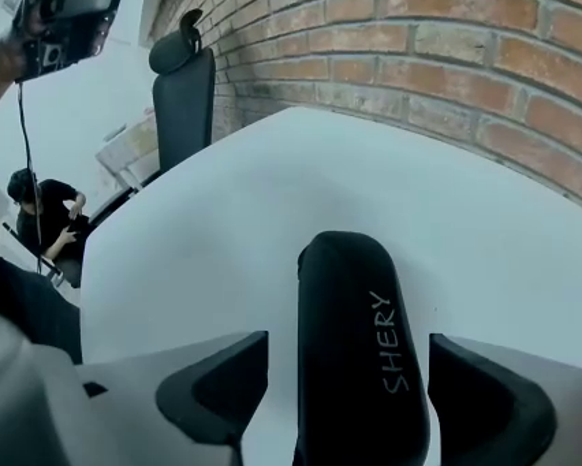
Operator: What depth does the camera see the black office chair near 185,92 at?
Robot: It's about 593 mm away.
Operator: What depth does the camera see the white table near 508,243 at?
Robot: It's about 136 mm away.
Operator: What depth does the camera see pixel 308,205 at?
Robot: It's about 247 mm away.
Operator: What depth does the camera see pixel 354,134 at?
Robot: It's about 344 mm away.
